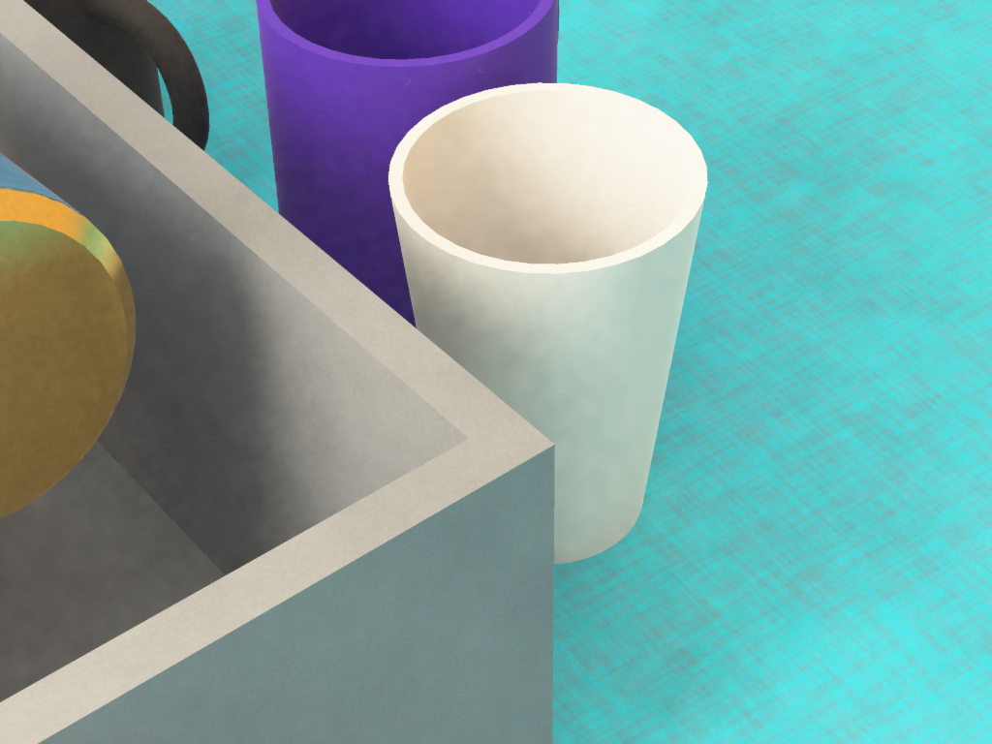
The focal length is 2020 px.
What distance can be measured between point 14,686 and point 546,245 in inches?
6.26

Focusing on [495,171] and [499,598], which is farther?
[495,171]

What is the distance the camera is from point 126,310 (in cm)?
36.0

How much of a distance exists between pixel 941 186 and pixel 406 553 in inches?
12.20

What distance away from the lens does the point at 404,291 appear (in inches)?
19.63

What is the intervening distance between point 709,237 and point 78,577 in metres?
0.205

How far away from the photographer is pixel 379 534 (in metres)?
0.325

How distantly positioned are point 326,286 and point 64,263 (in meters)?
0.050

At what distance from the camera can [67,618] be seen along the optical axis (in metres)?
0.467

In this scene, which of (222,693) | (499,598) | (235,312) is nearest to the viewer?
(222,693)

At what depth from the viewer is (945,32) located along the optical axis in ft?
2.135

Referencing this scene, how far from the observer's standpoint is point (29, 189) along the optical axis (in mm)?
343

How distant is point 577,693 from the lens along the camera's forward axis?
45.2 cm

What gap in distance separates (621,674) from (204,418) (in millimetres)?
110

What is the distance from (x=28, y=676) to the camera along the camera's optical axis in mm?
454

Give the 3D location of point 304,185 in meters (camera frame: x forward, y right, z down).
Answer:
(0.490, -0.046, -0.045)

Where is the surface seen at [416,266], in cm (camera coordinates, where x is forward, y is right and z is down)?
(42.9, -1.7, -2.2)

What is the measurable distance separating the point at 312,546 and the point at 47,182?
0.166m

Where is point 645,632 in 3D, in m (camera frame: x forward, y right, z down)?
(0.465, 0.034, 0.060)

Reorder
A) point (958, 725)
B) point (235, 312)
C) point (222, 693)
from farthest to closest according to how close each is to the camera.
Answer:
point (958, 725), point (235, 312), point (222, 693)

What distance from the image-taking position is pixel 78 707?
29.9 cm

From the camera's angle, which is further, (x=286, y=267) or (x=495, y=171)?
(x=495, y=171)
